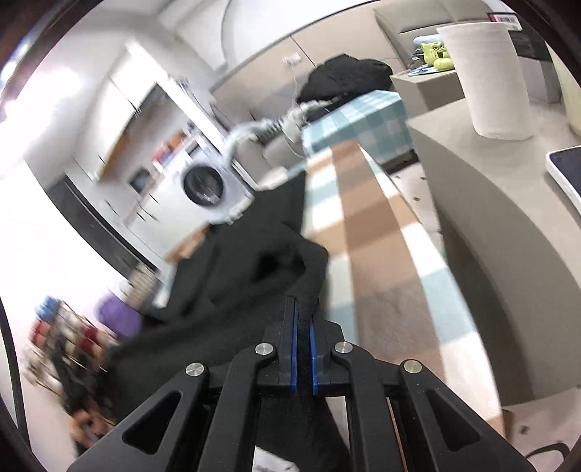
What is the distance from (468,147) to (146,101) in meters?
2.89

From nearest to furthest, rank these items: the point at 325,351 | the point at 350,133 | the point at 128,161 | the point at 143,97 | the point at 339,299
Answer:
the point at 325,351, the point at 339,299, the point at 350,133, the point at 143,97, the point at 128,161

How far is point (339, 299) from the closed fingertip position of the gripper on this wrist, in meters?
0.09

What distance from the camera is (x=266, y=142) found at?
1834 millimetres

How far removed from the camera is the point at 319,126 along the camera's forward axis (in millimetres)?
1258

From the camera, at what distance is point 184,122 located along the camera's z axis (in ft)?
6.94

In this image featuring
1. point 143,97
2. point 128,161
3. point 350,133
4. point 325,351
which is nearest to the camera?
point 325,351

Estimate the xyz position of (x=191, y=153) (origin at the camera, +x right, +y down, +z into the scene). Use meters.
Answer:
(-1.078, -0.962, 1.920)

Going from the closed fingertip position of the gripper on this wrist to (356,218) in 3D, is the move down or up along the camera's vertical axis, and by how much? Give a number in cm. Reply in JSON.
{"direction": "up", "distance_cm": 7.5}

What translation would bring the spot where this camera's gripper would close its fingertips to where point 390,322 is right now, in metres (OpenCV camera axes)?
(0.072, 0.022, 0.033)

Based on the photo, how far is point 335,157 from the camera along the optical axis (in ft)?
1.52

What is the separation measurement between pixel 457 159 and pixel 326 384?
222 millimetres

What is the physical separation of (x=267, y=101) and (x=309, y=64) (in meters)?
0.66

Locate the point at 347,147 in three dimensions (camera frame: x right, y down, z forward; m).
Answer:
(0.112, -0.235, 0.472)

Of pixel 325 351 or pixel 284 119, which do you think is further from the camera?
pixel 284 119

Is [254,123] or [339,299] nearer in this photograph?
[339,299]

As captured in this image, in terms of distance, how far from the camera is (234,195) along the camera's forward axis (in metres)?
2.32

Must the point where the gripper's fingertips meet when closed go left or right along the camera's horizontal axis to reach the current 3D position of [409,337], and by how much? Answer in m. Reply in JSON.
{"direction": "right", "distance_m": 0.082}

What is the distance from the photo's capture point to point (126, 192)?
2523mm

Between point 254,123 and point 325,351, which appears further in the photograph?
point 254,123

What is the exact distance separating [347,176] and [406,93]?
56.4 centimetres

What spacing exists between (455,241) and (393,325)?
242mm

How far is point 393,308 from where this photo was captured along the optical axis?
0.17 metres

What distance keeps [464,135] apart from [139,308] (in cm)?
207.5

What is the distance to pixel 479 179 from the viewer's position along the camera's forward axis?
14.1 cm

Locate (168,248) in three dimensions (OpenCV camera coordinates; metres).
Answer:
(-1.892, -0.008, 2.860)

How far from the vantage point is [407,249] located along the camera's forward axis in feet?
0.65
